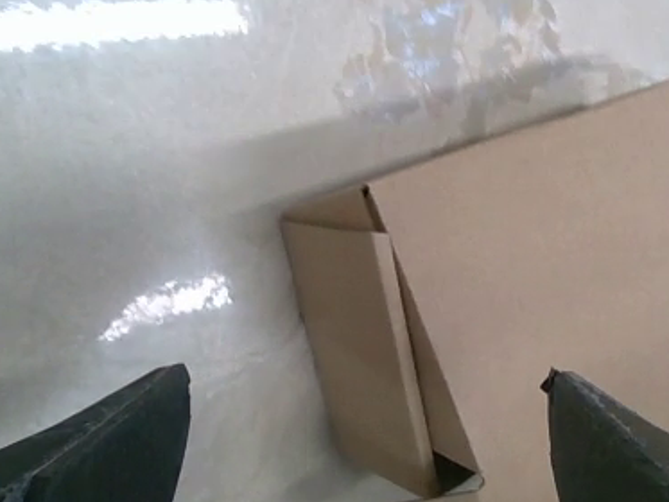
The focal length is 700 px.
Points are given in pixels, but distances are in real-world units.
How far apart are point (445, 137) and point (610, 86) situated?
0.382 feet

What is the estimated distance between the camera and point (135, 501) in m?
0.120

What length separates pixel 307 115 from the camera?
0.239 meters

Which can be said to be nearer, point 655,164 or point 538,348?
point 538,348

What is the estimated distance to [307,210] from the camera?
0.221 meters

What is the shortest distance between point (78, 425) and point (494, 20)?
237 mm

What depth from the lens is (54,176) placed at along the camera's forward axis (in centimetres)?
19.5

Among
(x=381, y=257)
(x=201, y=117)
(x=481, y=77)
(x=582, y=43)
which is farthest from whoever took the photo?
(x=582, y=43)

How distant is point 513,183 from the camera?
222 mm

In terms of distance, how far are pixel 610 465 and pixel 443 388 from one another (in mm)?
100

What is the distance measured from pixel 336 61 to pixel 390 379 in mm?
110

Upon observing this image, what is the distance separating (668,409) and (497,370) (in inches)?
3.62

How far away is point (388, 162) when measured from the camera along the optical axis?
26.0 centimetres

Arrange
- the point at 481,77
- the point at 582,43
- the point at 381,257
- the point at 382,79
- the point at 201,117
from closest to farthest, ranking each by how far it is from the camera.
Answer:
the point at 381,257 < the point at 201,117 < the point at 382,79 < the point at 481,77 < the point at 582,43

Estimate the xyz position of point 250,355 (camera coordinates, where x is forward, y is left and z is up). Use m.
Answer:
(0.235, 0.027, -0.035)

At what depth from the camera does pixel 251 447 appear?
0.238m

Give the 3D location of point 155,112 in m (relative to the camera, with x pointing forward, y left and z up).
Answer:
(0.209, 0.051, 0.040)

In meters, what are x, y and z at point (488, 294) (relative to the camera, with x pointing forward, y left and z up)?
(0.210, -0.047, -0.013)

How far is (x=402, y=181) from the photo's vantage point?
0.659 ft

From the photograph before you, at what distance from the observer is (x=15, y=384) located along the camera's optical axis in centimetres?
19.4

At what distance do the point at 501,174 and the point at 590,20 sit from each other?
0.150 meters

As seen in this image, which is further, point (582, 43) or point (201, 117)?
point (582, 43)

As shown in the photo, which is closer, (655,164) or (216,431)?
(216,431)
